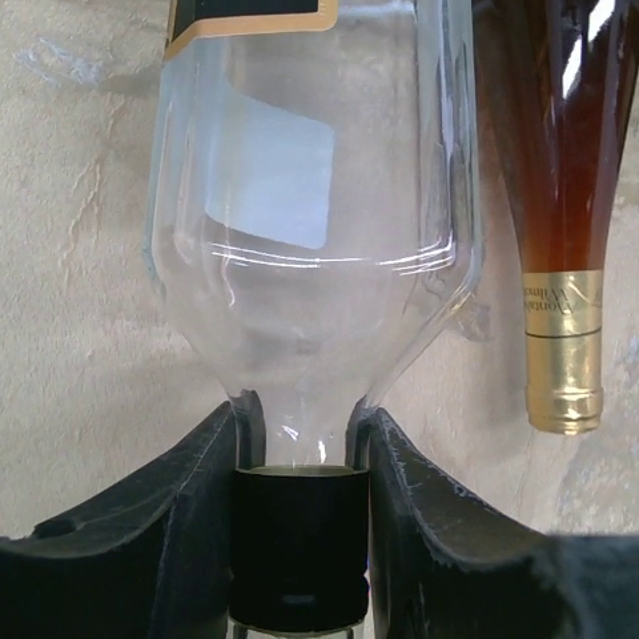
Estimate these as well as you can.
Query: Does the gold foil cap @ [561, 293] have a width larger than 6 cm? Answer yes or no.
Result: no
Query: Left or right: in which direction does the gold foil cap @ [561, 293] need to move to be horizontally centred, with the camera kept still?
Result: left
